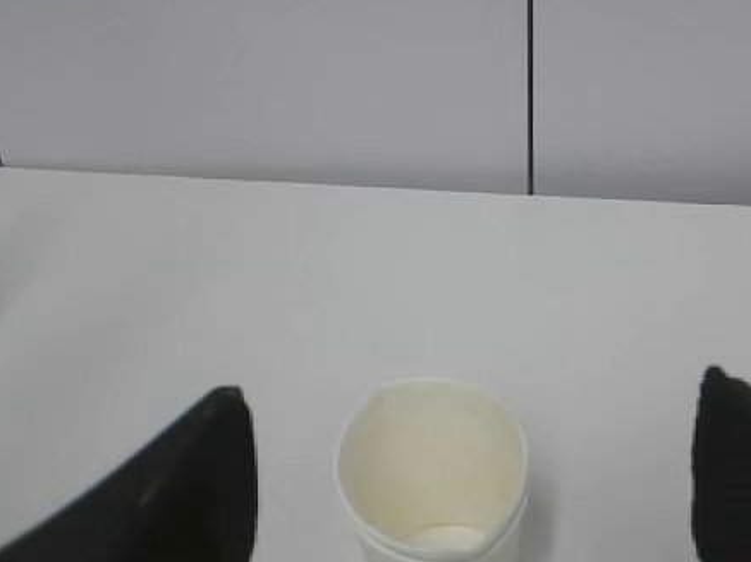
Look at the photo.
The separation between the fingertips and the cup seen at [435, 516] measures 0.25 m.
